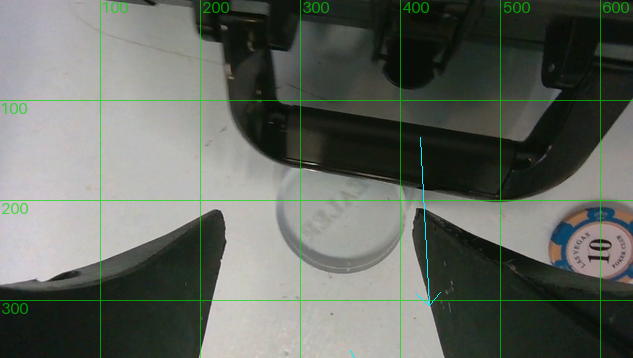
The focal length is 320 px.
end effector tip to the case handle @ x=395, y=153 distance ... 1.8 inches
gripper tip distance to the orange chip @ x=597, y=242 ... 5.1 inches
